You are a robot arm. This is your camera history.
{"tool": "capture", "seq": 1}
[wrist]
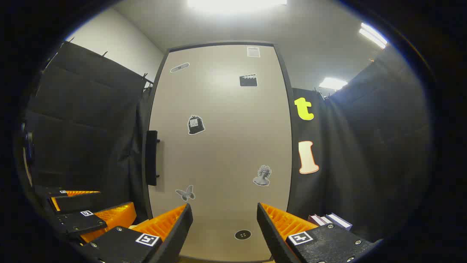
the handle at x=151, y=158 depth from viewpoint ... 10.6 inches
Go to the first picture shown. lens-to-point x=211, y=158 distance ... 11.0 inches
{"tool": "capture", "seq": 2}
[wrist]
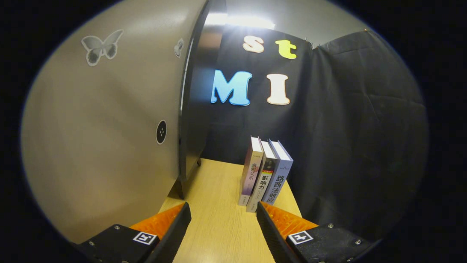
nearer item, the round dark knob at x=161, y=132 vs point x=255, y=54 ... the round dark knob at x=161, y=132
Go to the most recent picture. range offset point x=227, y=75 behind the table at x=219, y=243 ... 24.2 inches
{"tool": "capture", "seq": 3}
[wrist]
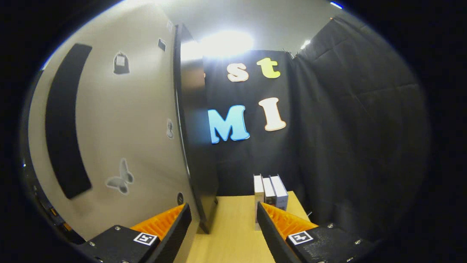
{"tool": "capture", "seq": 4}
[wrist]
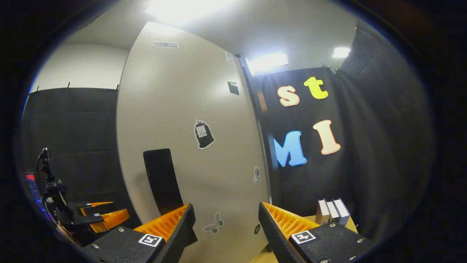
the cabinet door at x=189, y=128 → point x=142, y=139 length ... 3.0 inches
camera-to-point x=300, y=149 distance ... 35.3 inches
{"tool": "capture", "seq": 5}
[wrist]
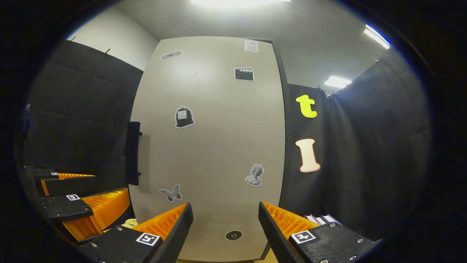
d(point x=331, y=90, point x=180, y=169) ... 70.6 inches
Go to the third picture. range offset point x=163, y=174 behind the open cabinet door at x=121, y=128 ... 3.5 inches
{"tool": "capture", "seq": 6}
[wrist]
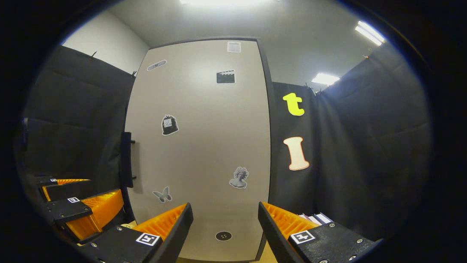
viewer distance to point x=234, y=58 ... 13.1 inches
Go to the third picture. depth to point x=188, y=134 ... 13.8 inches
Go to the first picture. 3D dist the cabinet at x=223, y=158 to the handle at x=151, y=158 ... 6.6 inches
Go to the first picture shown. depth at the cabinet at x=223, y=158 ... 10.9 inches
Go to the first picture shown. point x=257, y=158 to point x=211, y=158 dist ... 3.8 inches
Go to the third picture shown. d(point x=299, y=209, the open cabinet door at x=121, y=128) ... 28.9 inches
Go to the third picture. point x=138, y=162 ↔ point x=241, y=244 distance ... 18.7 inches
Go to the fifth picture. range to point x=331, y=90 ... 50.2 inches
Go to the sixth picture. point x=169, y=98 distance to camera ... 11.9 inches
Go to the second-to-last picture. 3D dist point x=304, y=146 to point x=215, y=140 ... 35.9 inches
